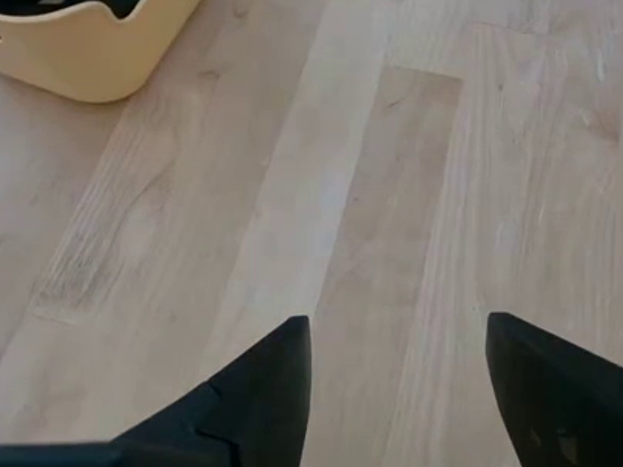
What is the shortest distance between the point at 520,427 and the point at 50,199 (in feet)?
0.86

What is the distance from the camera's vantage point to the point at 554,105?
10.84 inches

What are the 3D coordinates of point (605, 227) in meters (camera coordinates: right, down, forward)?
(0.151, -0.003, 0.245)

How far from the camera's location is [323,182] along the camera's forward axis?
267 mm

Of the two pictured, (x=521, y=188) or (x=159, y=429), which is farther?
(x=521, y=188)

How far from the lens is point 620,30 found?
11.54 inches

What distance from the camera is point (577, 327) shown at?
0.742ft

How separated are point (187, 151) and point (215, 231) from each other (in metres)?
0.05

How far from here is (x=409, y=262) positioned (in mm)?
245

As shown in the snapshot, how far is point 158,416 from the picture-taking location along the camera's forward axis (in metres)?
0.07

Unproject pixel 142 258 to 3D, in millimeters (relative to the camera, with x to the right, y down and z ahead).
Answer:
(-84, 13, 258)

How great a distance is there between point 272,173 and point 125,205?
78 mm

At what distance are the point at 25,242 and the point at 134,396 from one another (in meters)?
0.10

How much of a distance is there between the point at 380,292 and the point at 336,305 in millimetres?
22

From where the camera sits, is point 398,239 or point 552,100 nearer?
point 398,239

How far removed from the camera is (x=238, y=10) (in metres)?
0.32

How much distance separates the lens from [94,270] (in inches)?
10.12

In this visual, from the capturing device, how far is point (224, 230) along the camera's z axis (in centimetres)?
26.0

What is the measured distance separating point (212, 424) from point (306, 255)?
0.19 m

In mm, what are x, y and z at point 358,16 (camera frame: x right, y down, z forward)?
(30, -135, 311)

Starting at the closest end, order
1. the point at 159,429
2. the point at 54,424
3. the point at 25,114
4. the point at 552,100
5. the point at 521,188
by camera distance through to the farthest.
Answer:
the point at 159,429
the point at 54,424
the point at 521,188
the point at 552,100
the point at 25,114

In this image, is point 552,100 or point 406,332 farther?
point 552,100

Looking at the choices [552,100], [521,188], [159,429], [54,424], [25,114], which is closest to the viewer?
[159,429]
